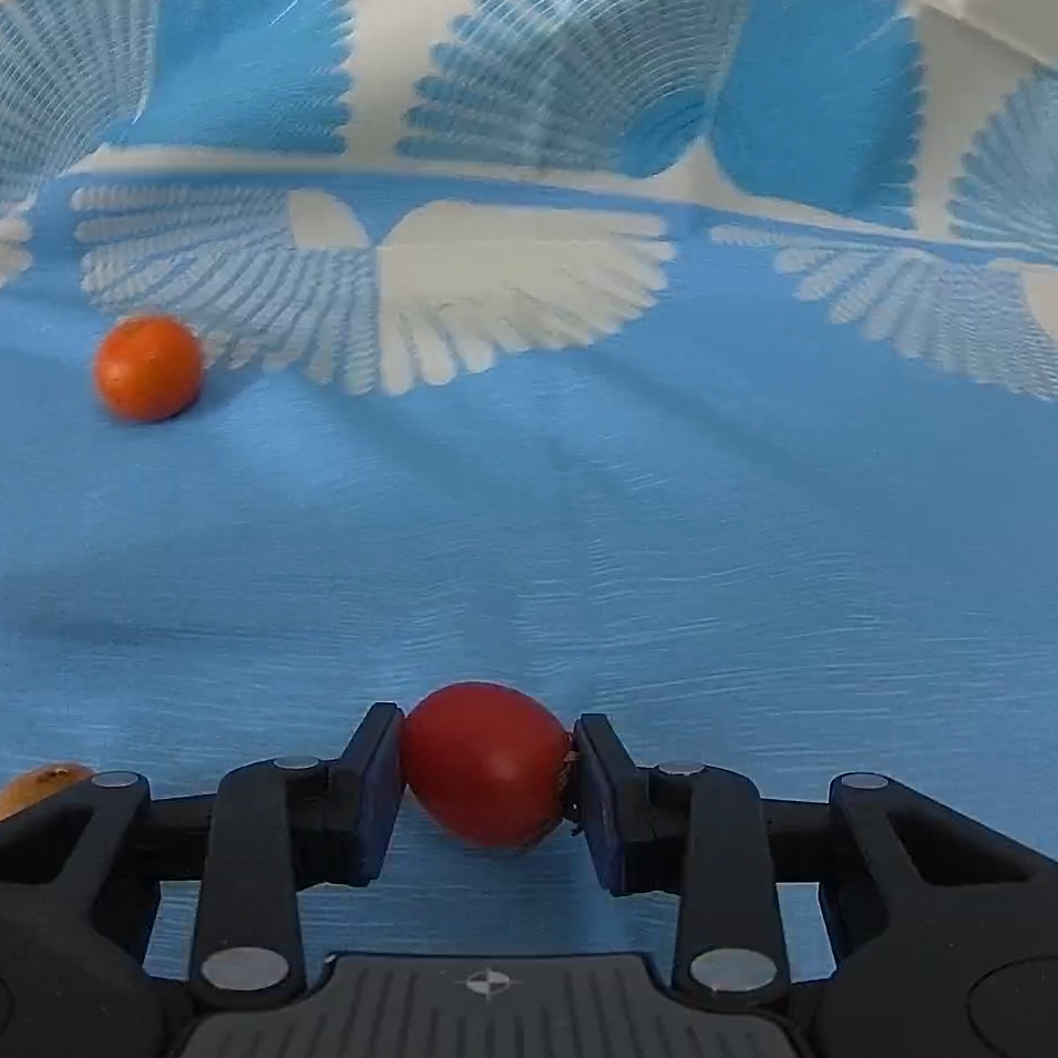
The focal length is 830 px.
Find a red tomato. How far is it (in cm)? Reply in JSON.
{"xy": [484, 753], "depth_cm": 12.2}
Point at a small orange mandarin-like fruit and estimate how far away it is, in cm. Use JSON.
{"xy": [152, 359], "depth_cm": 25.1}
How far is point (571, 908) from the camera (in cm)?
14.4
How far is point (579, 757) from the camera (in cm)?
12.3
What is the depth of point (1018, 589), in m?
0.20
